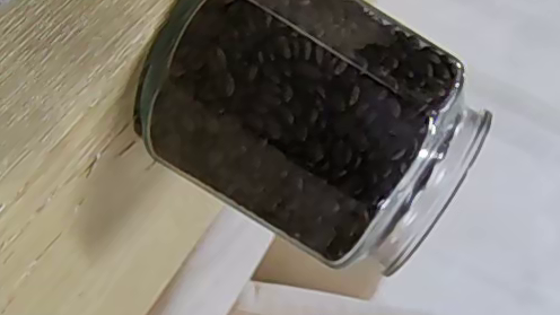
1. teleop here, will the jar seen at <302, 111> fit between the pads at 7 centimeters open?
no
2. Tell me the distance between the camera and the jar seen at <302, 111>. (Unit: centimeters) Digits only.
25.4
